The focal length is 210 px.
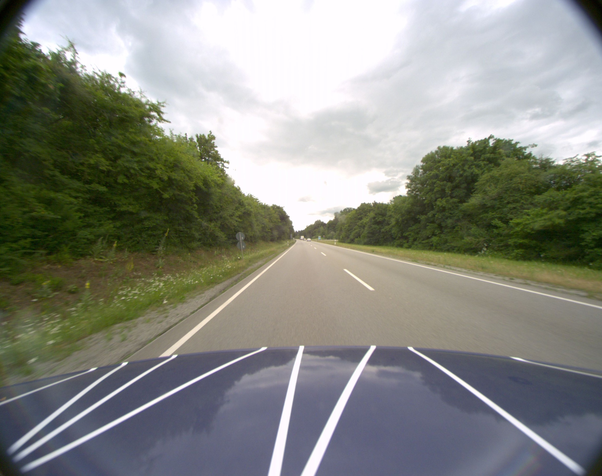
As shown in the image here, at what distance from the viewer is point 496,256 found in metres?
17.7

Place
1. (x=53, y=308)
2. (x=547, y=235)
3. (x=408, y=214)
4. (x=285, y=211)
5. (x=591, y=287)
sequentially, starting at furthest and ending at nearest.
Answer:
(x=285, y=211) > (x=408, y=214) > (x=547, y=235) > (x=591, y=287) > (x=53, y=308)

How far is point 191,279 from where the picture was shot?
29.5 feet

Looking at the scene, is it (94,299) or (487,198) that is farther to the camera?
(487,198)

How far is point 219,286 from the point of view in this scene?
7784 millimetres

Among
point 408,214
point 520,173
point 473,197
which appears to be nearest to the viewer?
point 520,173

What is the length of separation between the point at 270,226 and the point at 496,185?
35.1 metres

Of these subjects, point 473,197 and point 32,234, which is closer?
point 32,234

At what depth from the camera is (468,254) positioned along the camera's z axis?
2016 cm

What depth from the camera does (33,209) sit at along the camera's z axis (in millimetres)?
6131

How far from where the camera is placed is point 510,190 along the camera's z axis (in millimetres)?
18181

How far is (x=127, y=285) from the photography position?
7684mm

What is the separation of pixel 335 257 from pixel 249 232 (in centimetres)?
1418

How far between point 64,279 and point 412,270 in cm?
1293

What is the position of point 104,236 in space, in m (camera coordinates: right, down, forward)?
(-7.88, -0.15, 8.43)

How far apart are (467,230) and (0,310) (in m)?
30.2

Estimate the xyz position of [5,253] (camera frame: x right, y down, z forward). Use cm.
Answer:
(-769, 33, 548)

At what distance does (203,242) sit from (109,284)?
9.48 meters

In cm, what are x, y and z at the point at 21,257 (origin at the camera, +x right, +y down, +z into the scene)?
(-714, 45, 538)

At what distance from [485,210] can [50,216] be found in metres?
28.6

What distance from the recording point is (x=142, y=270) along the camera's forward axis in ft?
31.5

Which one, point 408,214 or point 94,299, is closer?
point 94,299

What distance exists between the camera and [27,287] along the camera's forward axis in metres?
5.59
